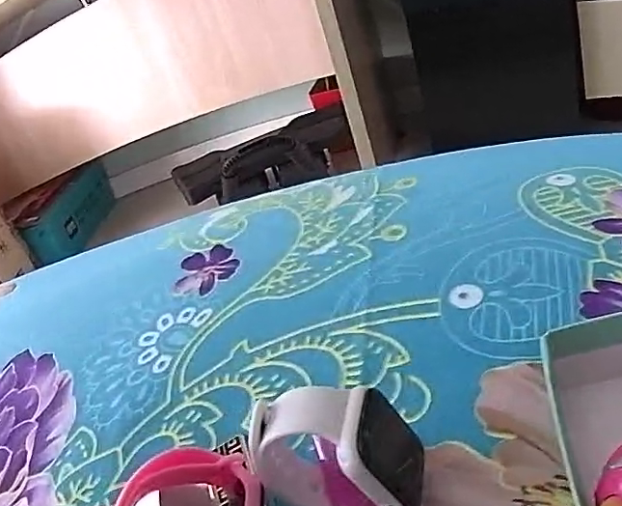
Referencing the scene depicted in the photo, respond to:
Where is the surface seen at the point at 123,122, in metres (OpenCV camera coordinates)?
(-0.500, -0.370, 1.510)

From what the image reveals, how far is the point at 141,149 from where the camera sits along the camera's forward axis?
5.806ft

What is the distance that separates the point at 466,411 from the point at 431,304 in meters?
0.063

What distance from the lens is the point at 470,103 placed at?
3.936 feet

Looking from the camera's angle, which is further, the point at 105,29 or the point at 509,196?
the point at 105,29

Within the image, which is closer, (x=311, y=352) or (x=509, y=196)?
(x=311, y=352)

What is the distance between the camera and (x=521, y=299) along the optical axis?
24.8 centimetres

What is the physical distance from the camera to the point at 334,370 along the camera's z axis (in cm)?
25.4

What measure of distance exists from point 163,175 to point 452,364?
1.685 metres

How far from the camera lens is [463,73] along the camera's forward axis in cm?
116.9

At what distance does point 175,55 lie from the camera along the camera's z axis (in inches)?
54.69

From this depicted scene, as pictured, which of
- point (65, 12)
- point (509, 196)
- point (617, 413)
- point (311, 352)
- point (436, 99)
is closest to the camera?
point (617, 413)

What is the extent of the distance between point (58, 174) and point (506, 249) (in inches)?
62.78

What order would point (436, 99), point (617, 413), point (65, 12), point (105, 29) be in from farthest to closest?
point (65, 12)
point (105, 29)
point (436, 99)
point (617, 413)

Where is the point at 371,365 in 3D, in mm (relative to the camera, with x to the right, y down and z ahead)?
(26, 48, 248)

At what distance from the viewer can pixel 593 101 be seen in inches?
49.64

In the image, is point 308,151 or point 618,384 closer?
point 618,384

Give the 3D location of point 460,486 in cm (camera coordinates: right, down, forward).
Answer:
(5.1, 7.9, 18.6)

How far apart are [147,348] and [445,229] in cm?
17.1

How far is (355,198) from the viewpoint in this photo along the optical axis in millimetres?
358

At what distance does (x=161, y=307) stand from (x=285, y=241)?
81mm

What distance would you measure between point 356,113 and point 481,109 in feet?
1.214

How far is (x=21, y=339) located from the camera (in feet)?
1.295
